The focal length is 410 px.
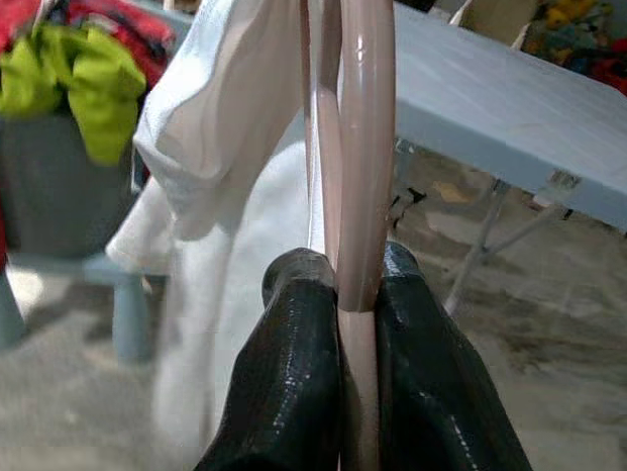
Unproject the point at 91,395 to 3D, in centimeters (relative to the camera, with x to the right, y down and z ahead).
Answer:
(-43.5, 31.3, 80.3)

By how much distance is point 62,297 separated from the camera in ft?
3.031

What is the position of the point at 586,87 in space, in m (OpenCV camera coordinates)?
(0.606, -0.329, 0.914)

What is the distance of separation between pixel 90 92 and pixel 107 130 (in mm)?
48

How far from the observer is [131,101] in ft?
1.765

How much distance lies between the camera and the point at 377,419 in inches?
2.52

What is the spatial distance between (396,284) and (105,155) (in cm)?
55.0

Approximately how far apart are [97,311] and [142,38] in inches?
24.05

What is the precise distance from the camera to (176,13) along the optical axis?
2.480 feet

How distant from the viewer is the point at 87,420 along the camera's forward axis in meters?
0.771

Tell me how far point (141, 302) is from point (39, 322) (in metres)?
0.272

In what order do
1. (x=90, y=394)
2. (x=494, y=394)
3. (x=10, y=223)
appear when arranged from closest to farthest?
(x=494, y=394) < (x=10, y=223) < (x=90, y=394)

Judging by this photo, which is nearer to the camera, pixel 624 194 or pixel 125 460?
pixel 624 194

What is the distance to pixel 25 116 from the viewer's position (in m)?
0.476

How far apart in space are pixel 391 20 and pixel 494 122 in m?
0.471

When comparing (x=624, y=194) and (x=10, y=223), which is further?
(x=10, y=223)

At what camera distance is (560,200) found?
468 mm

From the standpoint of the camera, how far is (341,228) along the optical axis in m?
0.069

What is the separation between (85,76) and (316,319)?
0.549m

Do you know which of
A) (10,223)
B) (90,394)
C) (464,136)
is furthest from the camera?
(90,394)

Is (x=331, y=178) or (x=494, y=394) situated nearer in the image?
(x=494, y=394)

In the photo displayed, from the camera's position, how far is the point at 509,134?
46.8 centimetres

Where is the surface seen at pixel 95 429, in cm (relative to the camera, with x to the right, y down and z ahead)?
(-40.6, 36.0, 76.5)
